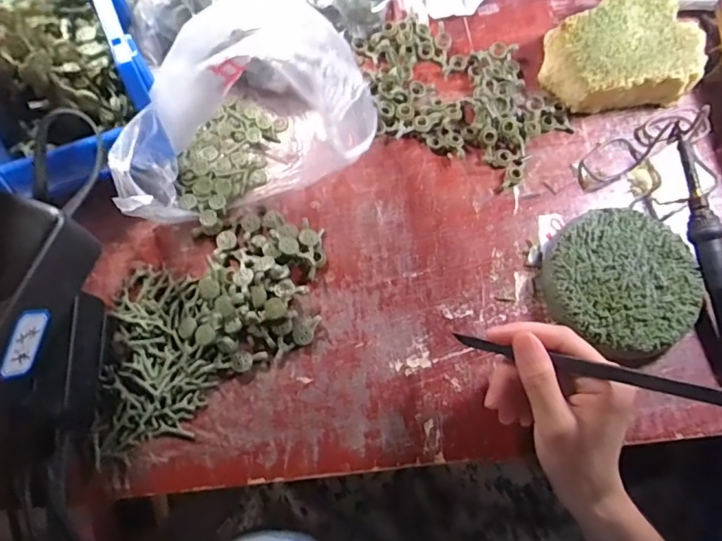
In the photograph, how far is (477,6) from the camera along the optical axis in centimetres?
44.7

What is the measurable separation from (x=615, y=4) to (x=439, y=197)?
207mm

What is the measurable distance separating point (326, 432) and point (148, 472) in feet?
0.373

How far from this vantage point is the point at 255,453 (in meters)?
0.335

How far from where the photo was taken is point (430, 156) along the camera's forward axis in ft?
1.324

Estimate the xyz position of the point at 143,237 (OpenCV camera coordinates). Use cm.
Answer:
(-15.7, -2.4, 38.0)

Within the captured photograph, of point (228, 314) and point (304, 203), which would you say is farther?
point (304, 203)

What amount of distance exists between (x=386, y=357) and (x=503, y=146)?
0.633ft

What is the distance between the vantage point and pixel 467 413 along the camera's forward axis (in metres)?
0.343

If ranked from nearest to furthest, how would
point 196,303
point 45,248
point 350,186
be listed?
point 45,248 < point 196,303 < point 350,186

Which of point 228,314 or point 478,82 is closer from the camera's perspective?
point 228,314

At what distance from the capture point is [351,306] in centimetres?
36.6

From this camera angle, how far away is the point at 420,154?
0.405 m

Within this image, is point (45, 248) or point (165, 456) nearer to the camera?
point (45, 248)

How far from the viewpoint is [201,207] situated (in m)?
0.378

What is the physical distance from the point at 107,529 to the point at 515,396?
0.276 meters

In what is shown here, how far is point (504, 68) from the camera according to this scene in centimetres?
42.2

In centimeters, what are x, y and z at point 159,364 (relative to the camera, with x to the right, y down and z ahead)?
(-13.2, 6.2, 34.6)

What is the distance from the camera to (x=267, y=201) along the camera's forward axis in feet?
1.281

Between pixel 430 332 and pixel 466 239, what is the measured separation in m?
0.077

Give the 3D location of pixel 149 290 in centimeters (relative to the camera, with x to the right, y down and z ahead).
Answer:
(-14.7, 1.4, 36.6)

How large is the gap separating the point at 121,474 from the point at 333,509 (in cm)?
21.8

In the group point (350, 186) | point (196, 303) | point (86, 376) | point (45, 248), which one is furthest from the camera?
point (350, 186)
